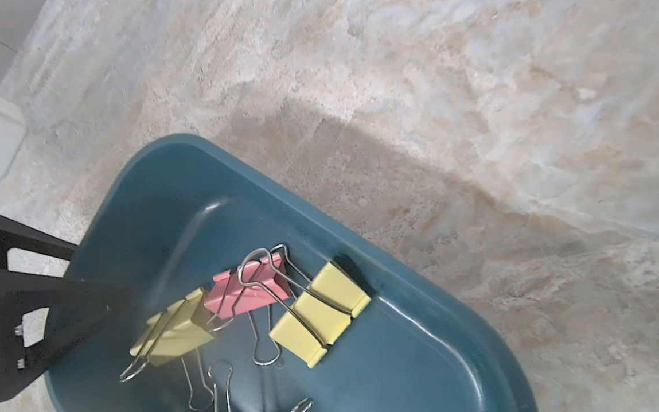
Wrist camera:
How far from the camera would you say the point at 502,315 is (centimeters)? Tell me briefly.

Looking through the camera, the point at 502,315 is about 19.2 centimeters away.

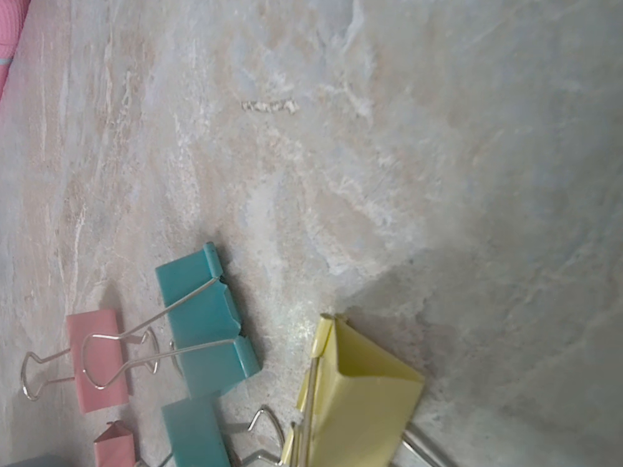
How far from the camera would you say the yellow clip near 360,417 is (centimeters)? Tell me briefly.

Looking through the camera, the yellow clip near 360,417 is about 10.2 centimeters away.

